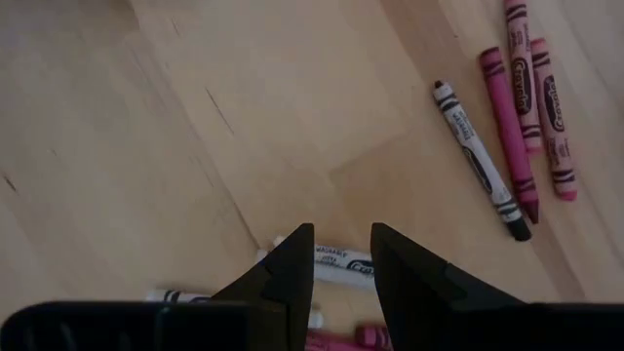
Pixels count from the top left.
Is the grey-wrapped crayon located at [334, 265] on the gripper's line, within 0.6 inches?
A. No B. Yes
A. No
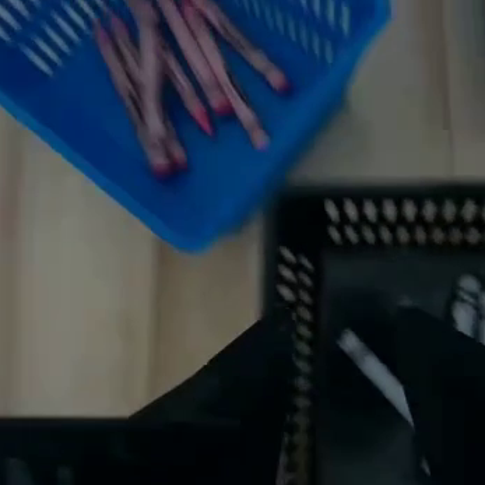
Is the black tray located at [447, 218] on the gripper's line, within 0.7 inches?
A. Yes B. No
B. No
